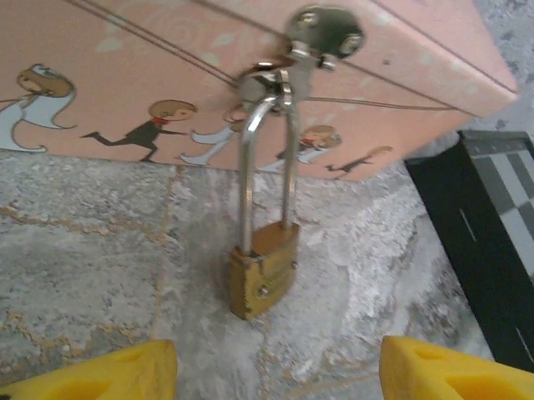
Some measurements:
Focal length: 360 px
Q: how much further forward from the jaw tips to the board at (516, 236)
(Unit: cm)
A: 13.3 centimetres.
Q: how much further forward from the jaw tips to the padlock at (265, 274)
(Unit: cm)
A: 3.2 centimetres.
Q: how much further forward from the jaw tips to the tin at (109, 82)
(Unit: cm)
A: 2.3 centimetres.
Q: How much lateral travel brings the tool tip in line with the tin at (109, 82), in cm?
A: Left 4.0 centimetres.
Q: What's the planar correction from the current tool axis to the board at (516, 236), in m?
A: Right 0.152 metres, down 0.034 metres.
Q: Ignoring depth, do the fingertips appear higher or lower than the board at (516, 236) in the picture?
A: Lower.
